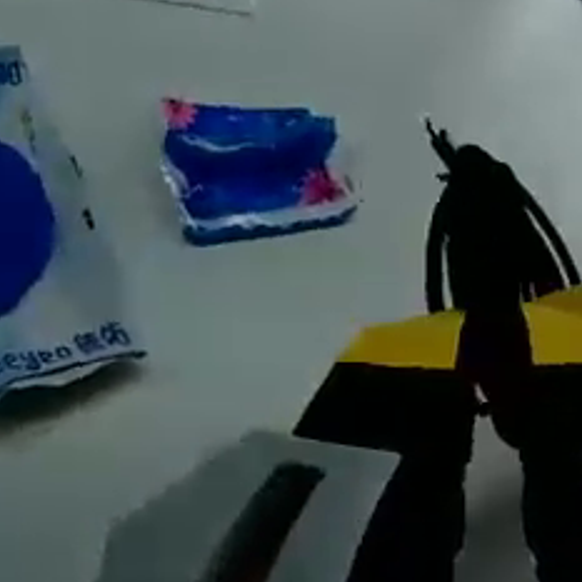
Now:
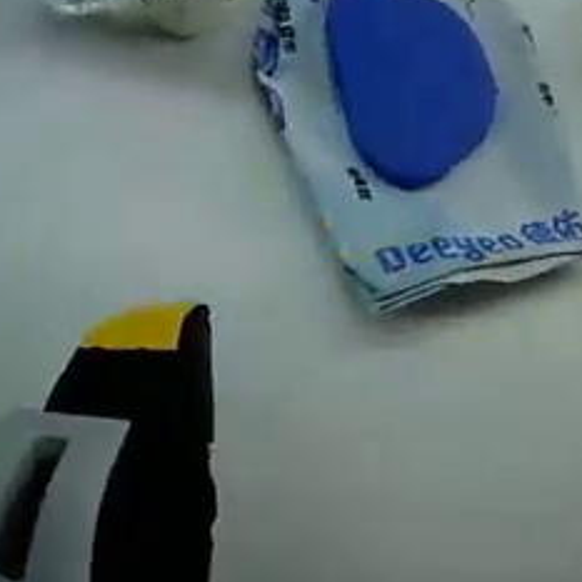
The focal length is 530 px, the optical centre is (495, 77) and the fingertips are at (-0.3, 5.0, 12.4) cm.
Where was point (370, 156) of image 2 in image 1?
out of view
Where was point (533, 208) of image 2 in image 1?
[81, 322]
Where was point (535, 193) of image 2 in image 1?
[82, 309]
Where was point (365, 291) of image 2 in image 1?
out of view
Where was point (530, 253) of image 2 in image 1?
[77, 360]
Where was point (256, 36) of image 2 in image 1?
out of view
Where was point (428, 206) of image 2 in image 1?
[4, 328]
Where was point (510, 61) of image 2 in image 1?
[63, 191]
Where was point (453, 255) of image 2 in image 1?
[18, 367]
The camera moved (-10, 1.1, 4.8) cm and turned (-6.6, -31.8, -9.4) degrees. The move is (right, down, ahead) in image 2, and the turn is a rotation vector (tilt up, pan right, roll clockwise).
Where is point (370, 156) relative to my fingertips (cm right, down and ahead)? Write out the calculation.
Same point in image 1: out of view, so can't triangulate
Depth by eye ≈ 20.3 cm
Right of the camera = (x − centre x) × depth ÷ focal length = (370 − 495) × 20.3 ÷ 530 = -4.8 cm
Down from the camera = (y − centre y) × depth ÷ focal length = (156 − 77) × 20.3 ÷ 530 = 3.0 cm
From the fingertips = (right, down, depth) − fingertips = (-4.8, 3.0, 20.3) − (-0.3, 5.0, 12.4) = (-4.5, -2.0, 7.9) cm
Between the fingers? no
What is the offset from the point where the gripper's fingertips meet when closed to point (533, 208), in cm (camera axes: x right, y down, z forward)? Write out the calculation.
Same point in image 1: (81, 322)
Lens distortion: too large to triangulate
Depth by eye ≈ 21.5 cm
Right of the camera = (x − centre x) × depth ÷ focal length = (533 − 495) × 21.5 ÷ 530 = 1.5 cm
Down from the camera = (y − centre y) × depth ÷ focal length = (208 − 77) × 21.5 ÷ 530 = 5.3 cm
From the fingertips = (right, down, depth) − fingertips = (1.5, 5.3, 21.5) − (-0.3, 5.0, 12.4) = (1.8, 0.3, 9.1) cm
Between the fingers? no
